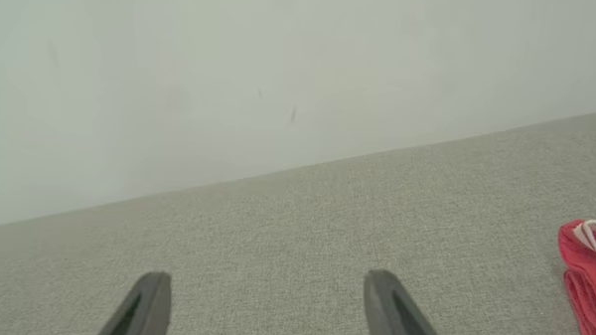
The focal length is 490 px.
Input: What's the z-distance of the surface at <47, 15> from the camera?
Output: Around 554 millimeters.
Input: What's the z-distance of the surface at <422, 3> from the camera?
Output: Around 526 millimeters.
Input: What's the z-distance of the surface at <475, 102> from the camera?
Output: Around 565 millimeters.
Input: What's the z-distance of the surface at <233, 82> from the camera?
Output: Around 573 millimeters.
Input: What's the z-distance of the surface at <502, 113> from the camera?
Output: Around 568 millimeters.
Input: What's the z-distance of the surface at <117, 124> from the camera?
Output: Around 603 millimeters.
